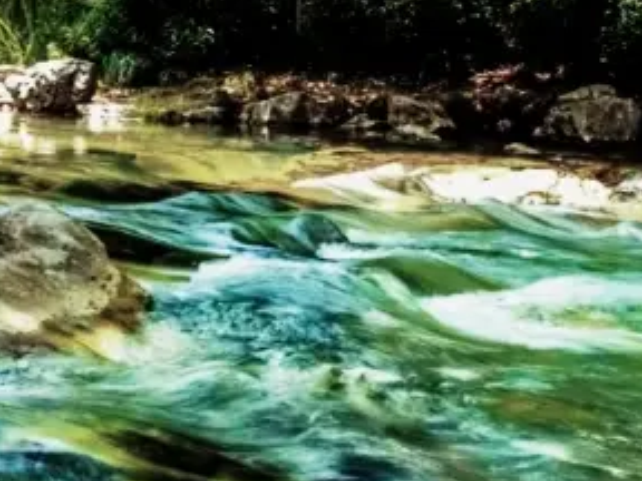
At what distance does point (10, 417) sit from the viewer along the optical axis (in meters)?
3.38

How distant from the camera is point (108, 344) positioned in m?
4.62

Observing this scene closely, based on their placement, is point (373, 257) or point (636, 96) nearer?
point (373, 257)

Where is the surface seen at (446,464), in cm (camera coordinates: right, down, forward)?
(39, 69, 366)

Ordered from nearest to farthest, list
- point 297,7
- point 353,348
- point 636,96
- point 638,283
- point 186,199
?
point 353,348 < point 638,283 < point 186,199 < point 636,96 < point 297,7

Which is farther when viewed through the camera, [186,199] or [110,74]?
[110,74]

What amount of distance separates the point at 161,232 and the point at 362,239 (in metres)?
1.27

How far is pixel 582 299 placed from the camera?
6.09 m

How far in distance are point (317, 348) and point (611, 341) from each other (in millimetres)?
1408

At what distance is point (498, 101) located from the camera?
14697 mm

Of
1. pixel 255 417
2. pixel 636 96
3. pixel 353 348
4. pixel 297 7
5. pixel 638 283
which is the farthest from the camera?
pixel 297 7

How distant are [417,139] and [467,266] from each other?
6.71m

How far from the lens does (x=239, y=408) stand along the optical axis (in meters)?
4.07

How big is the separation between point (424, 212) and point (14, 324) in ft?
14.4

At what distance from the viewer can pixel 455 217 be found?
8.20 metres

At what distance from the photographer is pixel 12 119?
48.0 feet

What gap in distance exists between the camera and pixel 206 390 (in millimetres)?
4249

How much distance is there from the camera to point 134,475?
3160 mm

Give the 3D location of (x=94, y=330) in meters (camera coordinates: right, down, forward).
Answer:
(-0.92, 0.37, 4.67)

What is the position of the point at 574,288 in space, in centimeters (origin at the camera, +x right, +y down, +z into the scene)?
(136, 25, 633)

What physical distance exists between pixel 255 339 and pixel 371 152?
6.94 meters

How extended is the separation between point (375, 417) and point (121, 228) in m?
3.18
